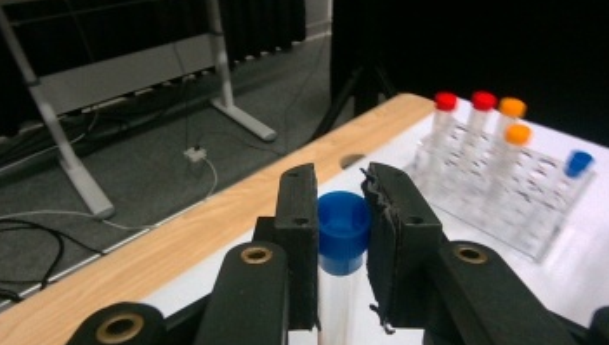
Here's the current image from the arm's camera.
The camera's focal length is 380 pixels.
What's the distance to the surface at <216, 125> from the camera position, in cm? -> ~182.5 cm
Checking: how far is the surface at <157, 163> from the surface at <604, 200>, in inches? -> ~59.1 in
